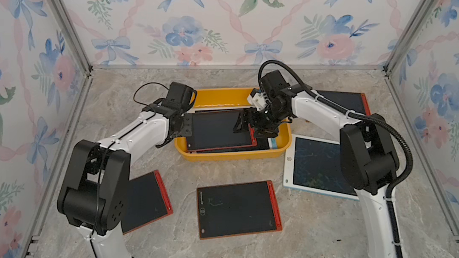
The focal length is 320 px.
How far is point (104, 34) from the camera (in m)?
1.149
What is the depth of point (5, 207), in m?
0.801
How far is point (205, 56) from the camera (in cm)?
122.5
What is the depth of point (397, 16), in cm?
108.9
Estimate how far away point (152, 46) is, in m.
1.195
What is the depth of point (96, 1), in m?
1.044
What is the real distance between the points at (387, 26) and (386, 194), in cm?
72.4
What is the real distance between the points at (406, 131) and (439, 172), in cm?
15.5
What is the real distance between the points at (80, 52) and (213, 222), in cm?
78.7
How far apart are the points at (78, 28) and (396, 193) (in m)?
1.157
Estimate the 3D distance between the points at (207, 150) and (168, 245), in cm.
28.8
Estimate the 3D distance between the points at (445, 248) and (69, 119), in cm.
120.8
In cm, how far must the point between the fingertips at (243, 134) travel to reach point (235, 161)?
8.8
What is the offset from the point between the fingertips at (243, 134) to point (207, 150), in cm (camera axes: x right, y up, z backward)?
-11.2, -4.8, 2.0
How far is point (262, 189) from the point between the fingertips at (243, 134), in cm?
17.8
